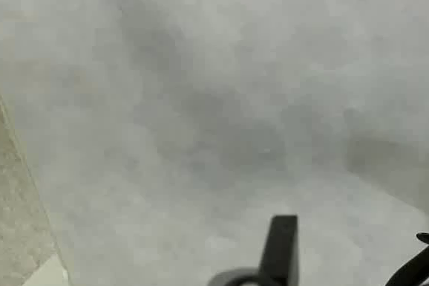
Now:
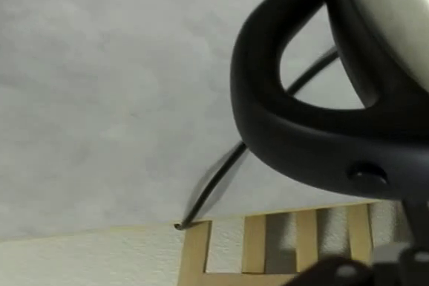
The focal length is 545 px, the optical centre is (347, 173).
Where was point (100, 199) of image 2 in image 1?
out of view
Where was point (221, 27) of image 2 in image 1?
[372, 244]
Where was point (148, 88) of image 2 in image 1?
[312, 264]
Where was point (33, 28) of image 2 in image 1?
[258, 213]
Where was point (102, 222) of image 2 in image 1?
out of view
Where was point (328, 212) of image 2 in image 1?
out of view
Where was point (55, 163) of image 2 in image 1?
out of view
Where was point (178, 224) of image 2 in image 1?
out of view
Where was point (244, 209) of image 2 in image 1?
out of view
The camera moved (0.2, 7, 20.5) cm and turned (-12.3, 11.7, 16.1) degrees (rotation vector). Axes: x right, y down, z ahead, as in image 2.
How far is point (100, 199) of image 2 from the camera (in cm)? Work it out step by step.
In image 1: out of view, so can't triangulate
Depth ≈ 56.4 cm
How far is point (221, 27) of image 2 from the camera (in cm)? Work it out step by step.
In image 1: (372, 244)
Lens distortion: small
Without the rotation = (372, 244) rotated by (12.3, -11.7, -16.1) degrees = (264, 134)
Parallax in y = 134 − 27 = 107 px
Pixels from centre = 134 − 173 = -39 px
Depth = (focal length × move down − pixels from centre × move ahead) ÷ parallax = (545 × 7 − (-39) × 20.5) ÷ 107 = (3815 − (-799.5)) ÷ 107 = 4614.5 ÷ 107 = 43.1 cm
